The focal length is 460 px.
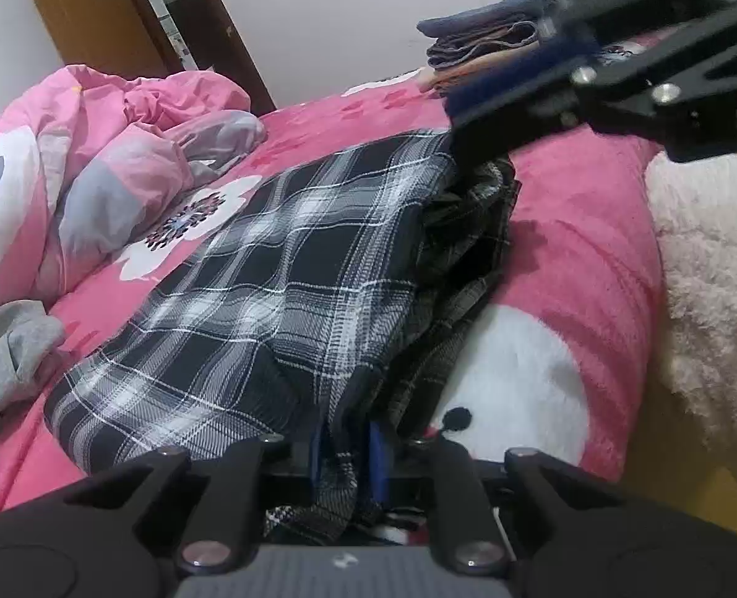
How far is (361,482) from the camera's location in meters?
0.134

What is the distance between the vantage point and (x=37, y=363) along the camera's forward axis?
0.316 meters

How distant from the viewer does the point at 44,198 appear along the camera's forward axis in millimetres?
521

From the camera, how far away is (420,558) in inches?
2.30

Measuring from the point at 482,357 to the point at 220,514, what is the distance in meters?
0.128

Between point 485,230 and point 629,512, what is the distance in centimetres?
15.0

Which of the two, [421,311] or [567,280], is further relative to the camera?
[567,280]

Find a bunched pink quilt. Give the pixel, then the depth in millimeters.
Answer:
(105, 161), 583 millimeters

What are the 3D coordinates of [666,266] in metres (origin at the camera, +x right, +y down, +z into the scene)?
(0.190, -0.022, 0.250)

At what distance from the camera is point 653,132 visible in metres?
0.089

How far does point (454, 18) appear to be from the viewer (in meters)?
0.499

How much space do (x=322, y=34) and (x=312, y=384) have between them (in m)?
2.020

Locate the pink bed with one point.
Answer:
(575,260)

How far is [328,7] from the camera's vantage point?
5.435 feet

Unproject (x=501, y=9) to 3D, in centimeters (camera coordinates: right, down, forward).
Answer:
(16.4, -34.7, 46.1)

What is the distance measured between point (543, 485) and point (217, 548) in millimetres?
57

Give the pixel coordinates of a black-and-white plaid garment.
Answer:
(278, 284)

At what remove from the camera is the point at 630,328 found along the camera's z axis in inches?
7.59

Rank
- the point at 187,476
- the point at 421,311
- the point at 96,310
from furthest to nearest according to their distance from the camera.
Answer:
the point at 96,310, the point at 421,311, the point at 187,476

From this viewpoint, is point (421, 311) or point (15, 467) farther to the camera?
point (15, 467)
